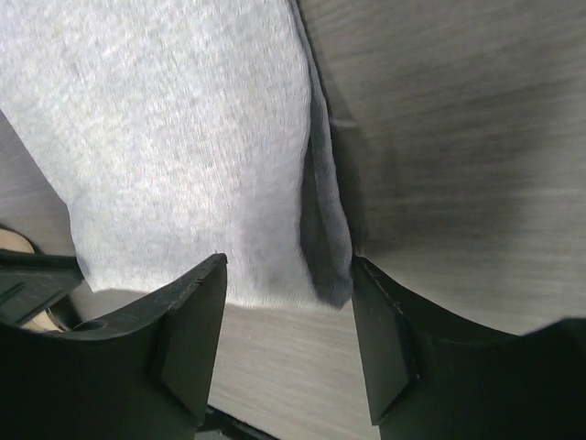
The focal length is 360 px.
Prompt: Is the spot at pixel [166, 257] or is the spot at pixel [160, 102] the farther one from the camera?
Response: The spot at pixel [166, 257] lies farther out.

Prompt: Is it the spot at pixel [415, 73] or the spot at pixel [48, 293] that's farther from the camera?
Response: My answer is the spot at pixel [48, 293].

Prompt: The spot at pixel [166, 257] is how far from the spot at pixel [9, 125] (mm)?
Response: Estimated: 214 mm.

